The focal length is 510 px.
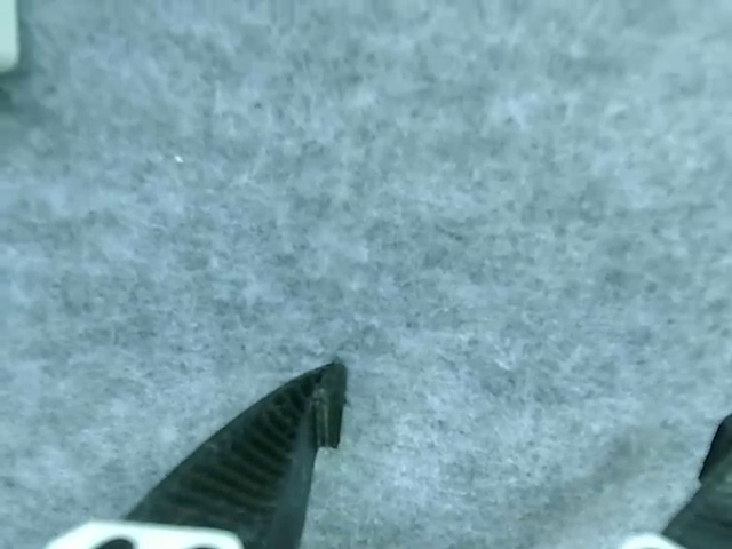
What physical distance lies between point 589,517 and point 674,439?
2.8cm

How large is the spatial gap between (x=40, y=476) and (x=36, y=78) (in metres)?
0.093

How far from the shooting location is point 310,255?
4.11 inches

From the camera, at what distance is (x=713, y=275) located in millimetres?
104

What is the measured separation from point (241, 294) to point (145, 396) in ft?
0.116

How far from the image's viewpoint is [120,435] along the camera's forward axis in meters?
0.122

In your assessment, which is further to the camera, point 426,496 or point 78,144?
point 426,496

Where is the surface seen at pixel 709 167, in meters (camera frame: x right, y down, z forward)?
(0.062, -0.020, 0.097)

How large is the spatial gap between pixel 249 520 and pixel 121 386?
0.057 meters

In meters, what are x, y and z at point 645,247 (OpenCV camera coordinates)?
(0.053, -0.005, 0.103)

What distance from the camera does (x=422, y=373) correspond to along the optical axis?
0.117 metres

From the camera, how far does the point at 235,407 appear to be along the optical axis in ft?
0.391

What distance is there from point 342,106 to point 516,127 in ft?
0.106

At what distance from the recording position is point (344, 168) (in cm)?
9.8

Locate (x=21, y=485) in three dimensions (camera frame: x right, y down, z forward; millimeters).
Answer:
(-88, 52, 126)

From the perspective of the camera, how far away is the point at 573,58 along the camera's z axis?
0.303ft

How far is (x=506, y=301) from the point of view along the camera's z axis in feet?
0.359

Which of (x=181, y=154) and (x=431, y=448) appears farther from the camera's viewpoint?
(x=431, y=448)

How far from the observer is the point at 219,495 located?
81mm

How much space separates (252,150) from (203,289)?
3.1 cm
